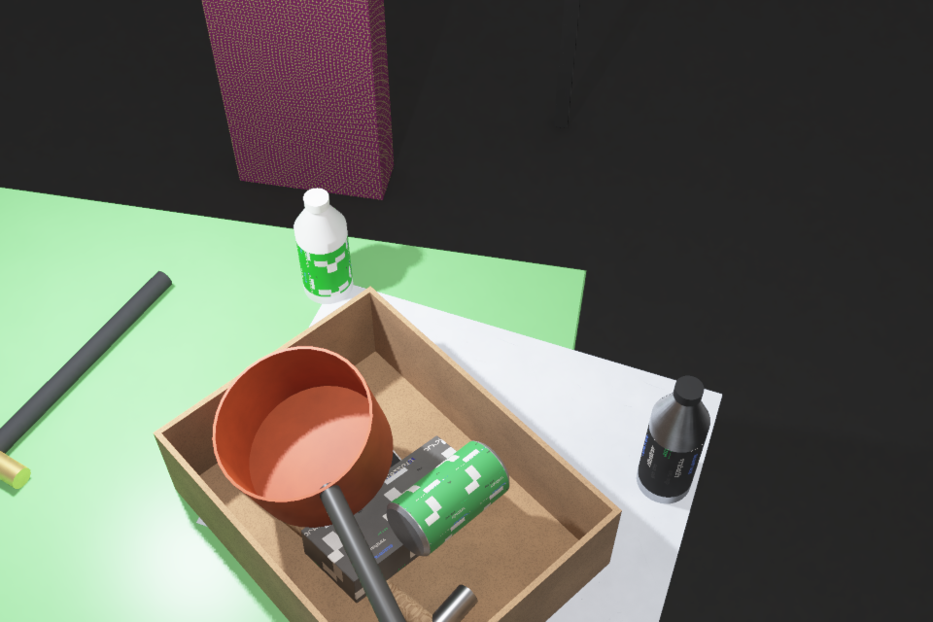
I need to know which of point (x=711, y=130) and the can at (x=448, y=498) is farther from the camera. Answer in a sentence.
The more distant is point (x=711, y=130).

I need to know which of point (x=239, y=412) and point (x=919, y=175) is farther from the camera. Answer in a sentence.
The more distant is point (x=919, y=175).

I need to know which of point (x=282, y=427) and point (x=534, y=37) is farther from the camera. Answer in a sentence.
The more distant is point (x=534, y=37).

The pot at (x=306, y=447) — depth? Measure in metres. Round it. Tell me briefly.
Depth: 1.2 metres.

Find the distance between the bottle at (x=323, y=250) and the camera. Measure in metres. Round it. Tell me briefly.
Estimated at 1.4 metres.

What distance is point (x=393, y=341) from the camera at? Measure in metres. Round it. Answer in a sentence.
I'd estimate 1.4 metres.

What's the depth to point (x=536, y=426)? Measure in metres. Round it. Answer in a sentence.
It's about 1.4 metres away.

